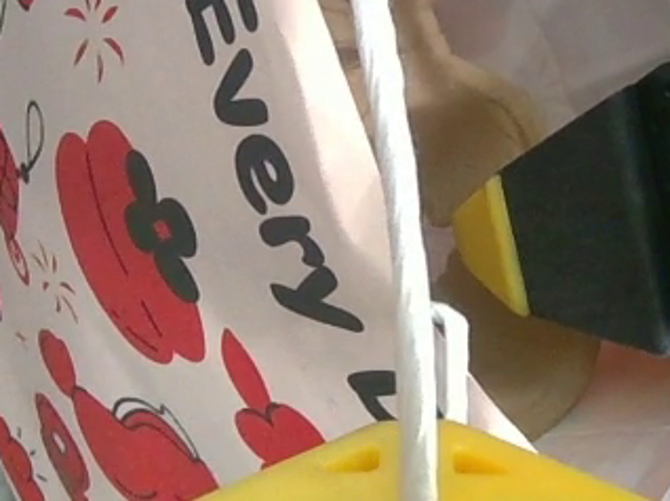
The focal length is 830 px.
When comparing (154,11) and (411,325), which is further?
(154,11)

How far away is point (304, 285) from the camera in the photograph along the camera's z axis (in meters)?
0.139

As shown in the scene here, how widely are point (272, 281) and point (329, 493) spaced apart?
0.072 metres

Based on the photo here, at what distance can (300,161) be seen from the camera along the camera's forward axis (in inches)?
5.08

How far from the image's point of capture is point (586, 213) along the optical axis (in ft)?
0.599

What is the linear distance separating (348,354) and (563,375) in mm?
107

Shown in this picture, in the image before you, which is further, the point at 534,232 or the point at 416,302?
the point at 534,232

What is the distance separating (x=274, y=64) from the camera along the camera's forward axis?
12.6 centimetres

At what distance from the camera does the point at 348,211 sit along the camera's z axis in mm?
126

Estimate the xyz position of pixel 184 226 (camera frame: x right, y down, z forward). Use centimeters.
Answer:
(-2.9, -0.5, 16.4)

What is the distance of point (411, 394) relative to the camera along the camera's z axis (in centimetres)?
7.1

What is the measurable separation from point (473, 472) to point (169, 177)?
0.328 ft

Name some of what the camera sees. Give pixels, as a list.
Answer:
- bag handle (395,177)

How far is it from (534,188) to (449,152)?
0.050 meters

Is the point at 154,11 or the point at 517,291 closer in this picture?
the point at 154,11

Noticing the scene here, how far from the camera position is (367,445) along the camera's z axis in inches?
3.39

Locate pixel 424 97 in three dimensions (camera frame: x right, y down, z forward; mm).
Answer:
(25, -43, 231)

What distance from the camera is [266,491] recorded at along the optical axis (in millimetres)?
77
